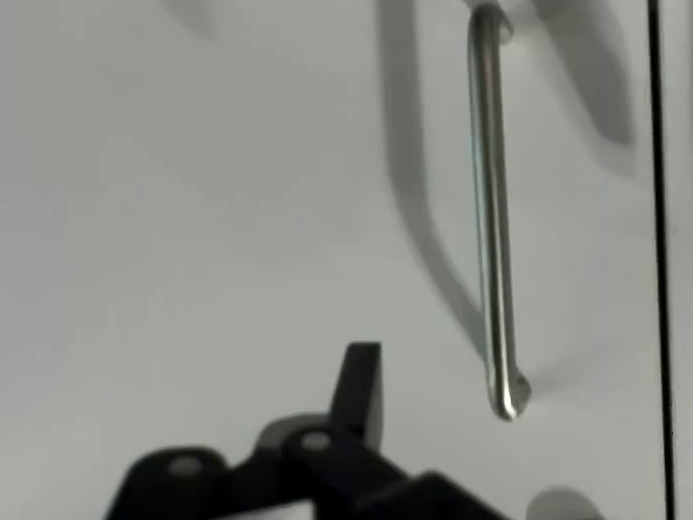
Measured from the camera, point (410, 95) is 21.4 cm away.
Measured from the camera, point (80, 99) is 24.0 cm away.
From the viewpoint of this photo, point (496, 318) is 19.7 cm away.
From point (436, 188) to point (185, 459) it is 12.5 cm.
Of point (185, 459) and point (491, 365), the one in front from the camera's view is point (185, 459).
